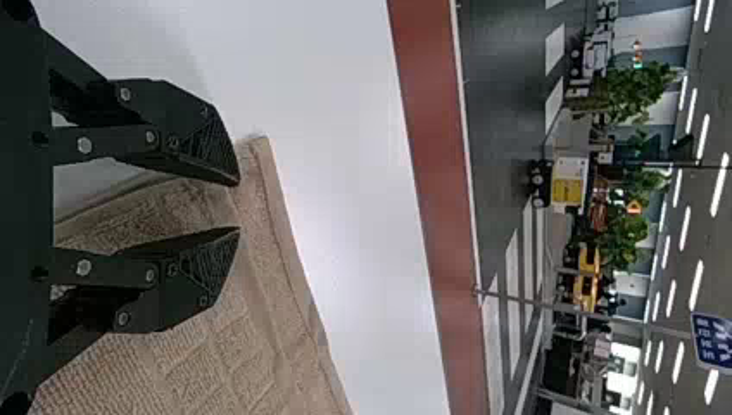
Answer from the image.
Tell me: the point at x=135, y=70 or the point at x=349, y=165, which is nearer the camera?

the point at x=135, y=70

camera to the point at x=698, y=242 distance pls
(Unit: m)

about 7.57 m

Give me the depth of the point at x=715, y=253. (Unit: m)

about 6.64 m

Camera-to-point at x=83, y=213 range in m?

about 0.16 m

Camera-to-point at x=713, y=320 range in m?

about 2.65 m

